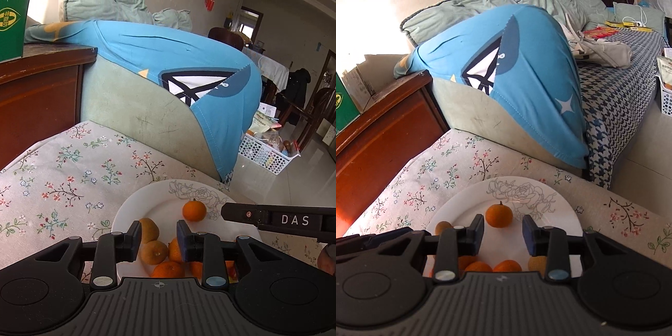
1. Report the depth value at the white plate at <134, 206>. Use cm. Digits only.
23.7
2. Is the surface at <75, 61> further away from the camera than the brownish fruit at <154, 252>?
yes
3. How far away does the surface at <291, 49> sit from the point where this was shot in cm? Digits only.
304.0
